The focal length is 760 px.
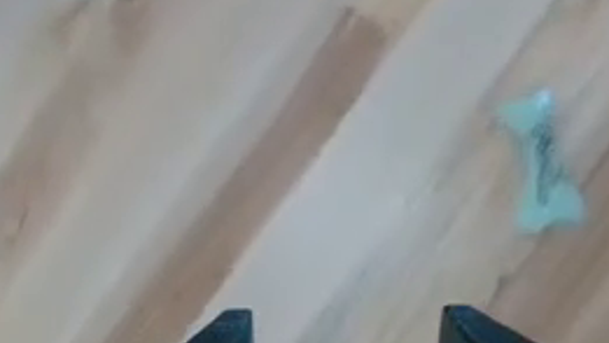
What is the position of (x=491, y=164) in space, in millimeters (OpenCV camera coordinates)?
(78, -3, 321)

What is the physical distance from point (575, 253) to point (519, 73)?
0.08 metres

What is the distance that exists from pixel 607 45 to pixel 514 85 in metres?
0.04

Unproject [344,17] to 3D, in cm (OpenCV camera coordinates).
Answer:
(1.8, -6.9, 34.8)

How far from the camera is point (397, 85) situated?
33.6 cm

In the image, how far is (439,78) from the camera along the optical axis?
0.33 m

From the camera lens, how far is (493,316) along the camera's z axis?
31.1 centimetres

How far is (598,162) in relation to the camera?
31.1 centimetres

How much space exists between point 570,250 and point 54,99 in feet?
0.83

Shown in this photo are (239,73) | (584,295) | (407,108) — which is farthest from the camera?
(239,73)

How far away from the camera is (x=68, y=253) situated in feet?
1.19

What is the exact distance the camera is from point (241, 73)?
0.35 m

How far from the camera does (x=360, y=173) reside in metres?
0.33

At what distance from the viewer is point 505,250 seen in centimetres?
31.4

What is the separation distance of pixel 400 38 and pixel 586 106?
0.08m

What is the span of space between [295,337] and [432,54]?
0.451 feet

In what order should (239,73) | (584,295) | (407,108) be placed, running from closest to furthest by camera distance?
(584,295), (407,108), (239,73)

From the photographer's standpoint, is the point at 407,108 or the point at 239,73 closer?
the point at 407,108

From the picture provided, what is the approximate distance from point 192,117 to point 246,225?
58 millimetres

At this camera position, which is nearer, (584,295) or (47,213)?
(584,295)

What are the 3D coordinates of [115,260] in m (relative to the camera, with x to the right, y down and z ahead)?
(-0.090, 0.042, 0.356)

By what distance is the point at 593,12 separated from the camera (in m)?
0.32
